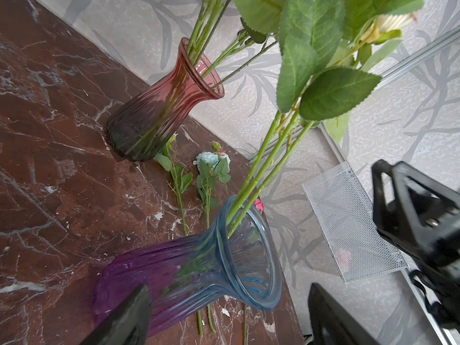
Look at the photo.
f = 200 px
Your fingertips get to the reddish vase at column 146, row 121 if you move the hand 0.14 m to the left, 0.01 m up and 0.30 m forward.
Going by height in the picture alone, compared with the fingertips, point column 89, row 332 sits lower.
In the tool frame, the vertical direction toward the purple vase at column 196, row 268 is down.
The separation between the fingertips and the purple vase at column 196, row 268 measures 0.11 m.
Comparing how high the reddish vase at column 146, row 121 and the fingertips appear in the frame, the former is higher.
